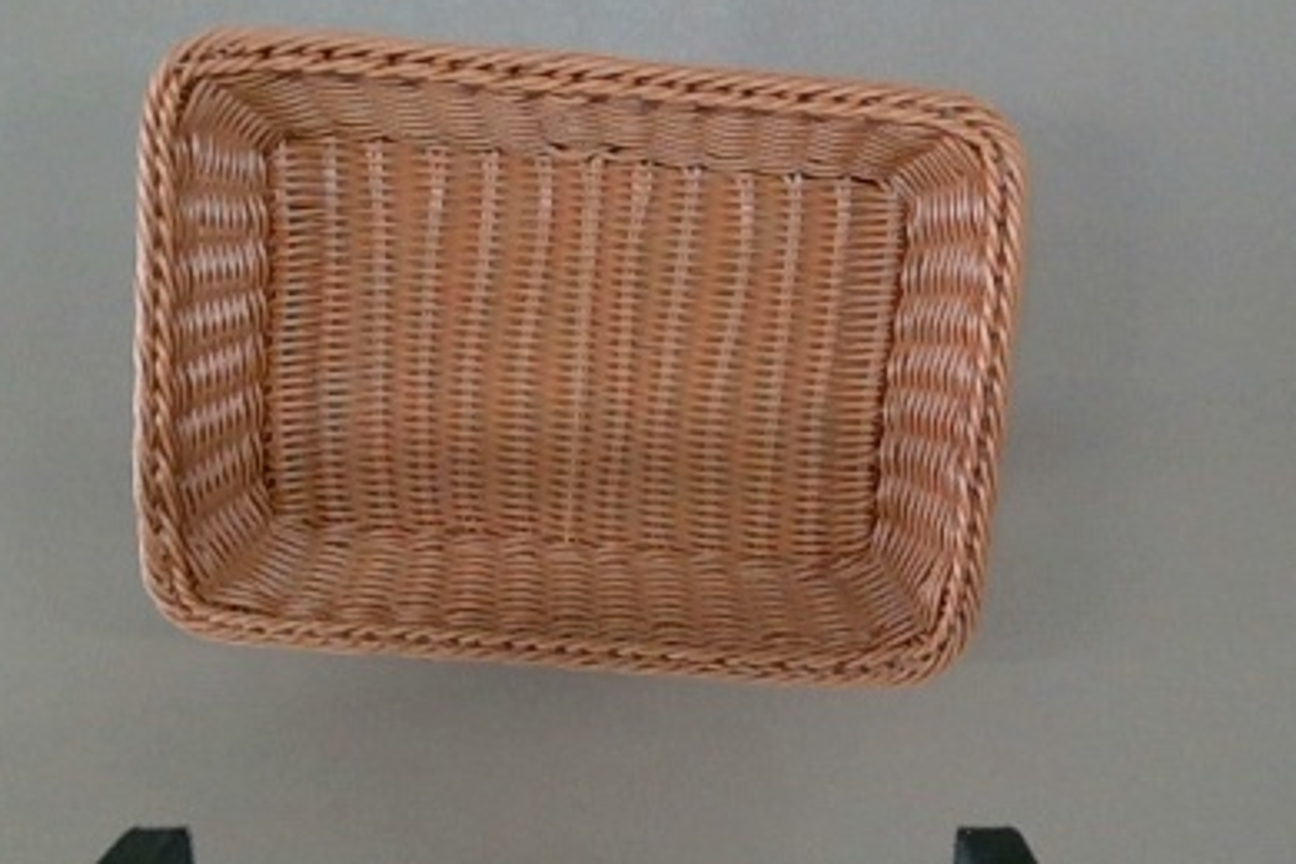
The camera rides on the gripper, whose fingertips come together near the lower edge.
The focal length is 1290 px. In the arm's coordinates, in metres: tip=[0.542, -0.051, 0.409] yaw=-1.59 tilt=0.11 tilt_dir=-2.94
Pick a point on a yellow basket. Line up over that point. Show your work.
Yellow basket: at (549, 357)
Spot straight below the gripper: (613, 335)
Error right in the image: about -0.028 m
Error up in the image: about -0.009 m
Image right, in the arm's axes = (cos(yaw), sin(yaw)) = (cos(-1.59), sin(-1.59)) = (-0.019, -1.000)
Image up, in the arm's axes = (-sin(yaw), cos(yaw)) = (1.000, -0.019)
Move = error right * image right + error up * image up = -0.028 * (-0.019, -1.000) + (-0.009) * (1.000, -0.019) = (-0.008, 0.028) m
New position = tip + move = (0.542, -0.051) + (-0.008, 0.028) = (0.534, -0.023) m
Length of the move = sqrt((-0.008)^2 + 0.028^2) = 0.029 m
Lined up before moving (within 0.02 m)? 0.029 >= 0.02, so no
